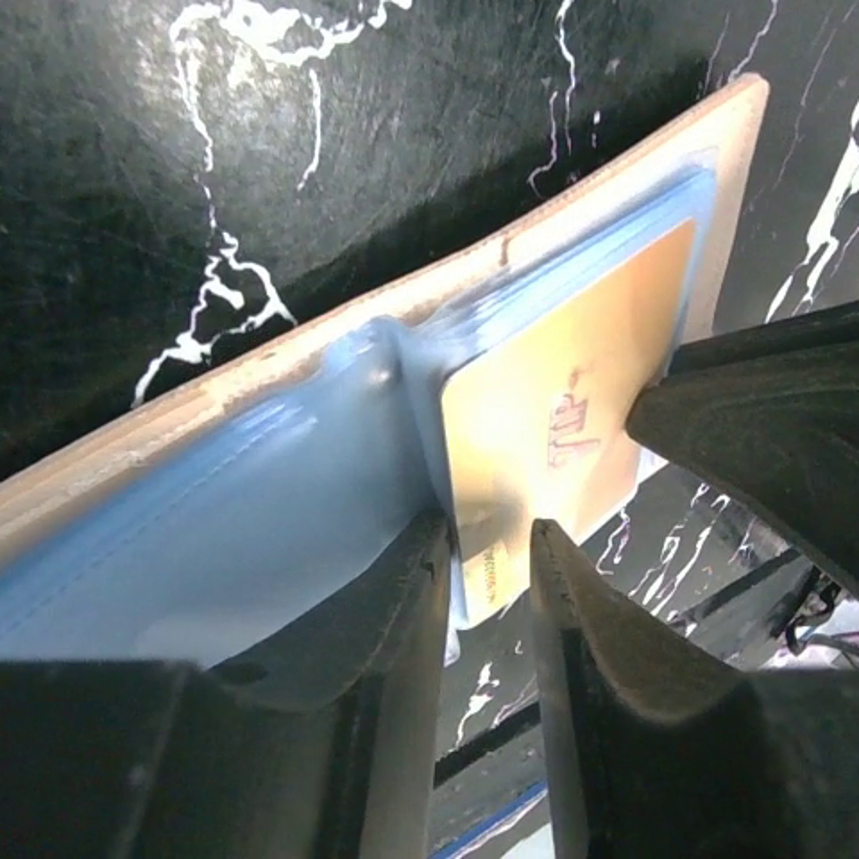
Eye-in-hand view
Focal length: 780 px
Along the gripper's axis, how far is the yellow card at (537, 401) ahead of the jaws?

0.3 inches

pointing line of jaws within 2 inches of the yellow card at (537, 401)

yes

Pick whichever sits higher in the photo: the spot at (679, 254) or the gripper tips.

the spot at (679, 254)

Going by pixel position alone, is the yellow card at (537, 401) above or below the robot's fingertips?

above

